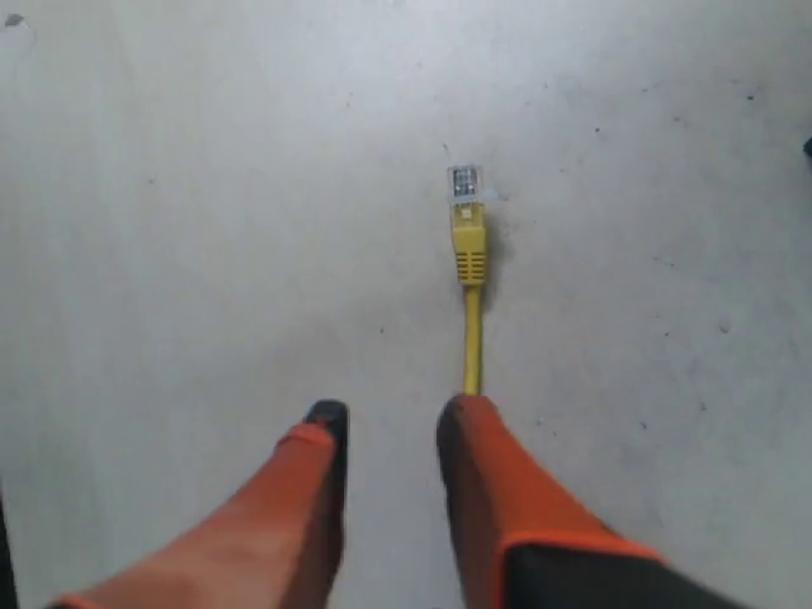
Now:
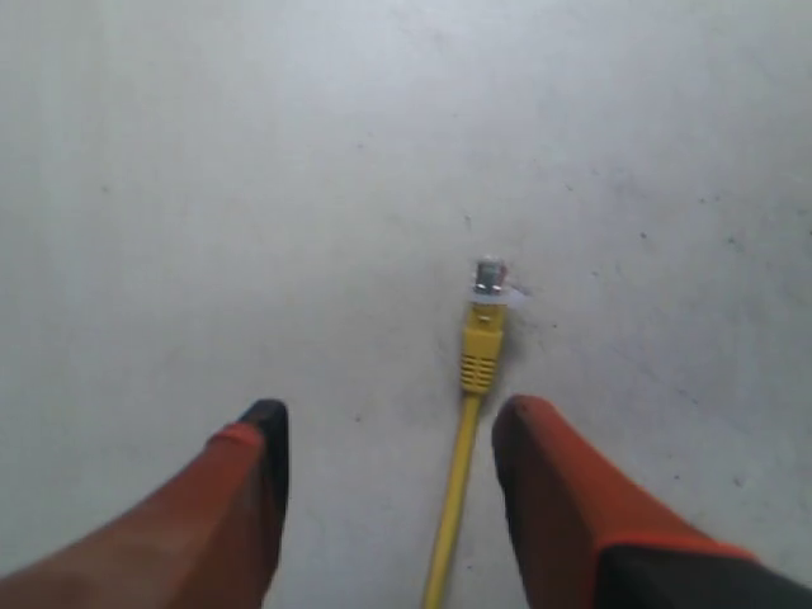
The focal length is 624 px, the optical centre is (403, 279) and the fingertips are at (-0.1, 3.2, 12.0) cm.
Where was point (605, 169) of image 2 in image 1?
[554, 80]
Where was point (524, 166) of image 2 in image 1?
[484, 92]
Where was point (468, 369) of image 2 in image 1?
[462, 266]
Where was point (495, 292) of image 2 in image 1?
[471, 191]
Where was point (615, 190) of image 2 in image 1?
[567, 97]
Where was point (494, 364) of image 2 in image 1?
[484, 257]
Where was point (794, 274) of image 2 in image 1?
[738, 137]
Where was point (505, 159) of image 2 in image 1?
[468, 90]
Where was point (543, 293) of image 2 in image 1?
[520, 196]
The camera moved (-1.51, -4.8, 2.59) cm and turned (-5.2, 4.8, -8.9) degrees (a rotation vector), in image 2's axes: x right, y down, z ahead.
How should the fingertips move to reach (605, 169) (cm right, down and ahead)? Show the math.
Same point in image 1: (554, 80)
Lens distortion: small
Corrected for the turn = (554, 80) rotated by (5.2, -4.8, 8.9) degrees = (537, 43)
Shift in y = 43 − 169 = -126 px
Pixels from centre = 43 − 279 = -236 px
Depth = (focal length × move down − pixels from centre × move ahead) / shift = (624 × (-4.8) − (-236) × 2.59) / (-126) = (-2995.2 − (-611.24)) / (-126) = -2383.96 / (-126) = 18.9 cm
Right of the camera = (x − centre x) × depth / focal length = (605 − 403) × 18.9 / 624 = 6.1 cm
Down from the camera = (y − centre y) × depth / focal length = (169 − 279) × 18.9 / 624 = -3.3 cm
Offset = (right, down, depth) − fingertips = (6.1, -3.3, 18.9) − (-0.1, 3.2, 12.0) = (6.2, -6.5, 6.9) cm
Would the fingertips close on that exact spot? no
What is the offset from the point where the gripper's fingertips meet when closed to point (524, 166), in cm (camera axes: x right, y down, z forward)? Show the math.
Same point in image 1: (484, 92)
Lens distortion: small
Corrected for the turn = (484, 92) rotated by (5.2, -4.8, 8.9) degrees = (466, 42)
Shift in y = 42 − 166 = -124 px
Pixels from centre = 42 − 279 = -237 px
Depth = (focal length × move down − pixels from centre × move ahead) / shift = (624 × (-4.8) − (-237) × 2.59) / (-124) = (-2995.2 − (-613.83)) / (-124) = -2381.37 / (-124) = 19.2 cm
Right of the camera = (x − centre x) × depth / focal length = (524 − 403) × 19.2 / 624 = 3.7 cm
Down from the camera = (y − centre y) × depth / focal length = (166 − 279) × 19.2 / 624 = -3.5 cm
Offset = (right, down, depth) − fingertips = (3.7, -3.5, 19.2) − (-0.1, 3.2, 12.0) = (3.8, -6.7, 7.2) cm
Would the fingertips close on that exact spot? no
